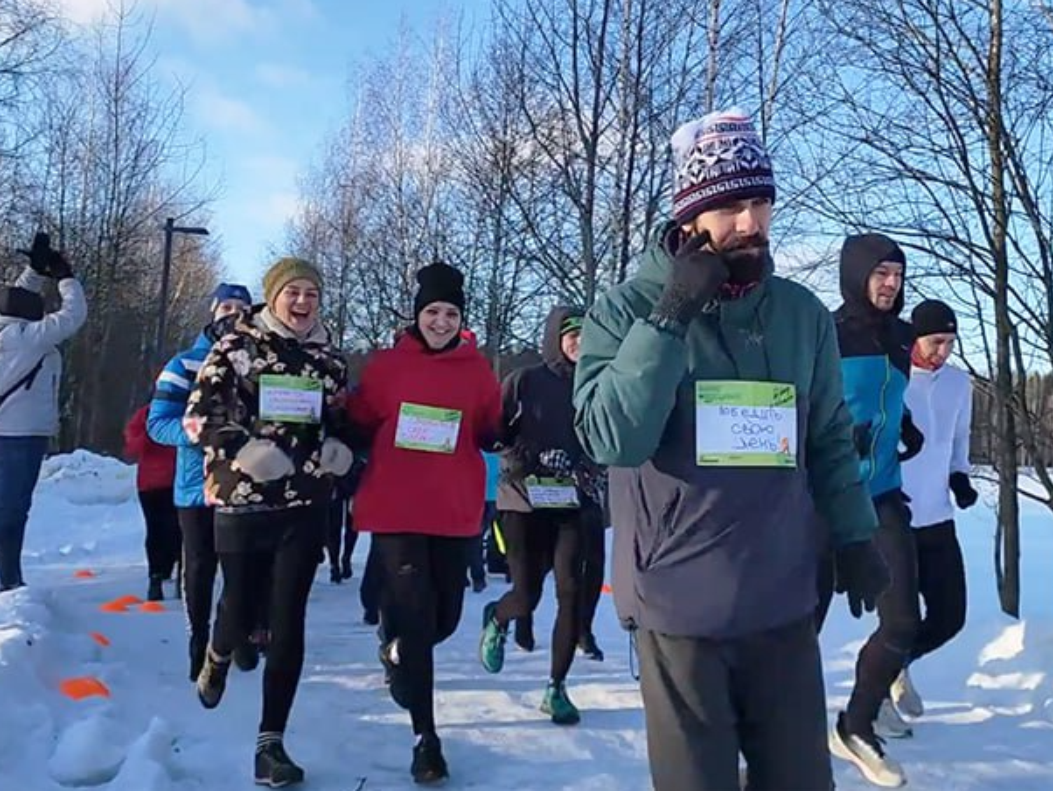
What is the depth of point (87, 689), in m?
4.824
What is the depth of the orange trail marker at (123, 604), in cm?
748.0
